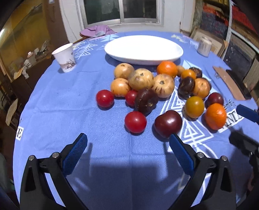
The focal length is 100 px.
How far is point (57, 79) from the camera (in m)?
0.247
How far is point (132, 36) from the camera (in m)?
0.346
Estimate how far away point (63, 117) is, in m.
0.164
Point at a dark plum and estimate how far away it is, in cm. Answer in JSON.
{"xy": [167, 123], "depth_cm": 11.6}
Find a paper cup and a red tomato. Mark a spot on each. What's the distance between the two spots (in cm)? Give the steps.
Paper cup: at (64, 58), depth ~ 23.0 cm
Red tomato: at (135, 122), depth ~ 13.0 cm
Gap across the image ~ 26.1 cm
Depth gap = 23.0 - 13.0 = 10.0 cm
Total distance = sqrt(gap across the image**2 + depth gap**2) = sqrt(26.1**2 + 10.0**2) = 28.0 cm
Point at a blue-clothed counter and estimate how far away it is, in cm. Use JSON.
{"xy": [56, 100], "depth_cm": 19.3}
